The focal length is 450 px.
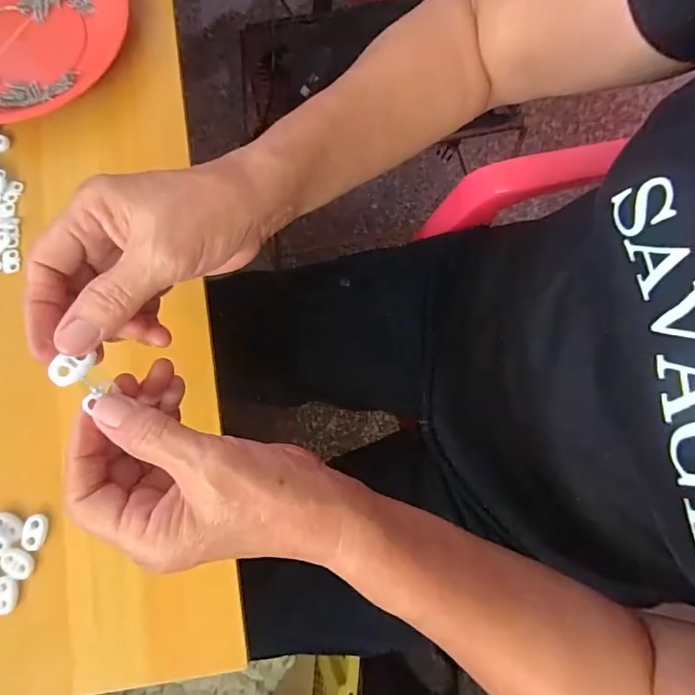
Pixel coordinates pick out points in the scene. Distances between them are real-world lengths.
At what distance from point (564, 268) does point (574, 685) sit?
22.9 centimetres

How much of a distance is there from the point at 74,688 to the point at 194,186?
31.5cm

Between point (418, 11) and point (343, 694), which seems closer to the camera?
point (418, 11)

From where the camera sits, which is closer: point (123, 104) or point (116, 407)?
point (116, 407)

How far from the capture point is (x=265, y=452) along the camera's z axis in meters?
0.205

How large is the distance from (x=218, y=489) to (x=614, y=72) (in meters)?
0.309

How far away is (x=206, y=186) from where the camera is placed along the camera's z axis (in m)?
0.202

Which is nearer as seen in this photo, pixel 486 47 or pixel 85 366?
pixel 85 366

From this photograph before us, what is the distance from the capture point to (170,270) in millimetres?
195

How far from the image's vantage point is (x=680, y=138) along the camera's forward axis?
0.212 m

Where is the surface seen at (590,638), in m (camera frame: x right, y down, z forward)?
(0.121, 0.150, 0.261)

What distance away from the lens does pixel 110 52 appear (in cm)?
34.0

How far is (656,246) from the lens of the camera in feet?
0.737

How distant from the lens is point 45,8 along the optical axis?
1.147 feet

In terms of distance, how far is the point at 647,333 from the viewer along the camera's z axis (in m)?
0.238

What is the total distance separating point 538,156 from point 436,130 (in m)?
0.153

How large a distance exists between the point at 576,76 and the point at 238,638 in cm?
41.2

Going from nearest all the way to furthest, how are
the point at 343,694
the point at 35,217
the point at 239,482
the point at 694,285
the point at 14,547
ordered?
the point at 239,482 → the point at 694,285 → the point at 14,547 → the point at 35,217 → the point at 343,694

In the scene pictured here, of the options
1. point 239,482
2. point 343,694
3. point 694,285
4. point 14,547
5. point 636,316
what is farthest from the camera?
point 343,694

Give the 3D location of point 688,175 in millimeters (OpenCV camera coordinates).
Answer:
(141, -73, 211)

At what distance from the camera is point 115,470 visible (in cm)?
20.7

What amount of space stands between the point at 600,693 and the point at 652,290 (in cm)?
20.2

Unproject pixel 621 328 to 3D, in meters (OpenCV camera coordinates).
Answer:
(0.138, -0.011, 0.257)
